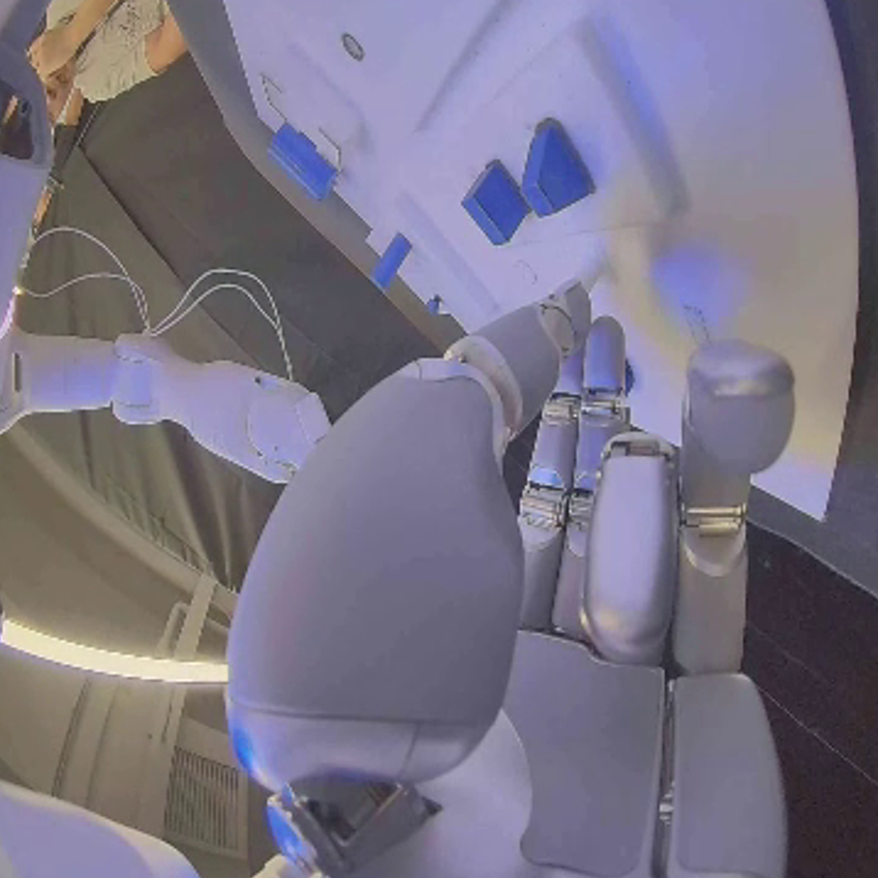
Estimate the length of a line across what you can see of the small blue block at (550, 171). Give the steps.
Actual span: about 1.9 cm
Opposite edges: (534, 139), (567, 205)
Span in pixels = sqrt((567 - 534)^2 + (205 - 139)^2) = 74 px
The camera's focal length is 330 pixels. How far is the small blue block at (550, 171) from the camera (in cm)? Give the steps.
Distance = focal length * actual span / span in pixels = 330 * 1.9 / 74 = 8.5 cm
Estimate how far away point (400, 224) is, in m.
0.237
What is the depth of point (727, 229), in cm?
7.6
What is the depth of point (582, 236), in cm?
12.9
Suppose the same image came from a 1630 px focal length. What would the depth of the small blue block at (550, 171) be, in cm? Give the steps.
Distance = focal length * actual span / span in pixels = 1630 * 1.9 / 74 = 41.9 cm
